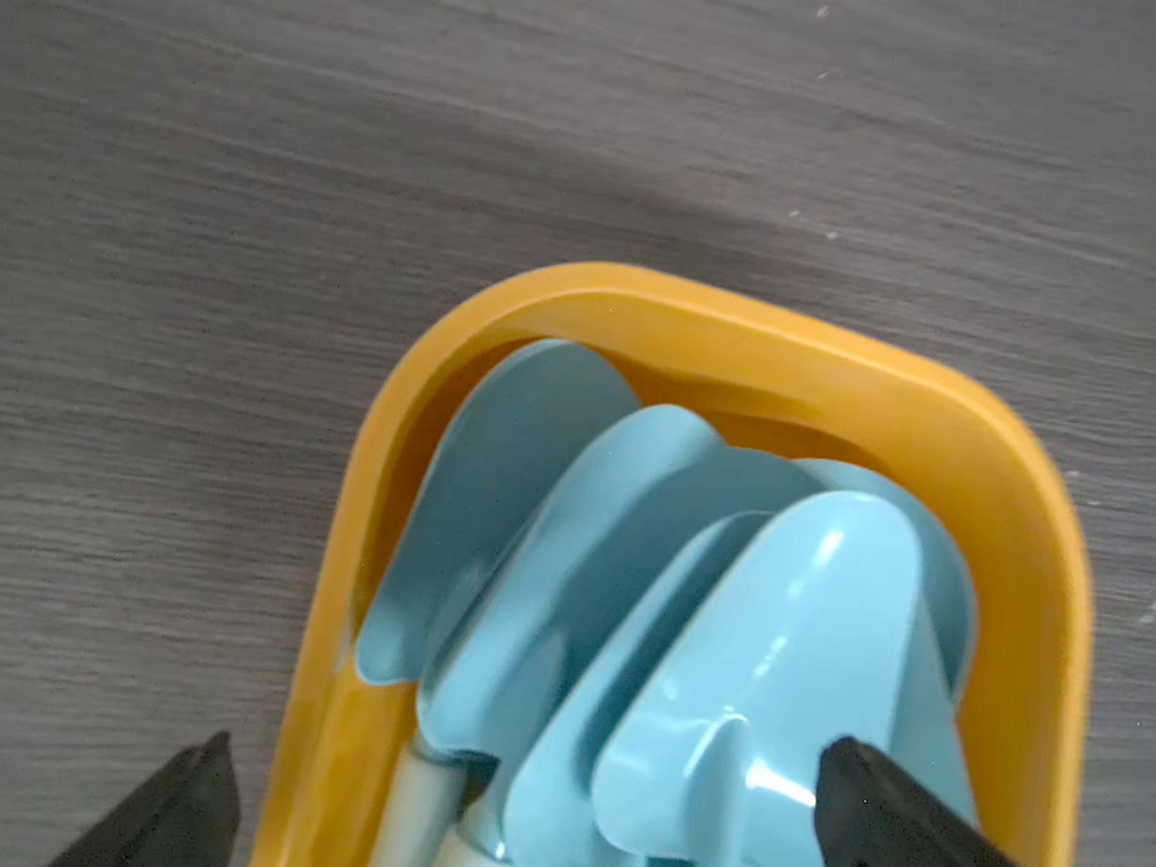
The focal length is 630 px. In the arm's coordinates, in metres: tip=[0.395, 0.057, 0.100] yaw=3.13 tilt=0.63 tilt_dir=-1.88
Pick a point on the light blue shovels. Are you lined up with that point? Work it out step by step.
Light blue shovels: at (670, 648)
Where the gripper would land if lowered straight down: (478, 714)
Gap right in the picture: about 0.037 m
Gap up in the picture: about 0.012 m
Picture right, in the arm's axes = (cos(yaw), sin(yaw)) = (cos(3.13), sin(3.13)) = (-1.000, 0.012)
Picture up, in the arm's axes = (-sin(yaw), cos(yaw)) = (-0.012, -1.000)
Move = gap right * picture right + gap up * picture up = 0.037 * (-1.000, 0.012) + 0.012 * (-0.012, -1.000) = (-0.037, -0.012) m
Target = tip + move = (0.395, 0.057) + (-0.037, -0.012) = (0.358, 0.045) m
Length of the move = sqrt((-0.037)^2 + (-0.012)^2) = 0.039 m
Lined up (within 0.02 m)? 0.039 >= 0.02, so no
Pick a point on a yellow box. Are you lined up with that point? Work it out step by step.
Yellow box: at (1005, 511)
Where the gripper would land if lowered straight down: (478, 714)
Gap right in the picture: about 0.118 m
Gap up in the picture: about 0.037 m
Picture right, in the arm's axes = (cos(yaw), sin(yaw)) = (cos(3.13), sin(3.13)) = (-1.000, 0.012)
Picture up, in the arm's axes = (-sin(yaw), cos(yaw)) = (-0.012, -1.000)
Move = gap right * picture right + gap up * picture up = 0.118 * (-1.000, 0.012) + 0.037 * (-0.012, -1.000) = (-0.118, -0.036) m
Target = tip + move = (0.395, 0.057) + (-0.118, -0.036) = (0.277, 0.021) m
Length of the move = sqrt((-0.118)^2 + (-0.036)^2) = 0.123 m
Lined up (within 0.02 m)? 0.123 >= 0.02, so no
